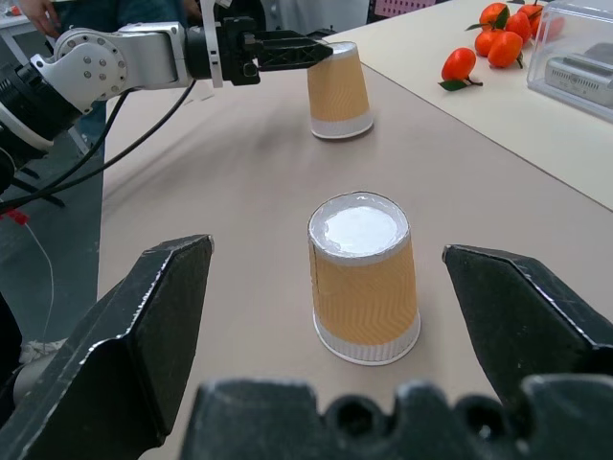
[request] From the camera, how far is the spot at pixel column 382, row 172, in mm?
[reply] 375 mm
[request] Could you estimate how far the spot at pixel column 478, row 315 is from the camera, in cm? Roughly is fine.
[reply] 9 cm
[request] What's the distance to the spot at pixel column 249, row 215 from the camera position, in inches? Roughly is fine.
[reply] 14 in
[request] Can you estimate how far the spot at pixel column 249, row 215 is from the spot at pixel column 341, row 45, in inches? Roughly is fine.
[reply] 8 in
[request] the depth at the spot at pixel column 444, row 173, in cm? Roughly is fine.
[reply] 36 cm
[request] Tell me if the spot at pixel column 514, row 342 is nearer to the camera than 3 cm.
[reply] no
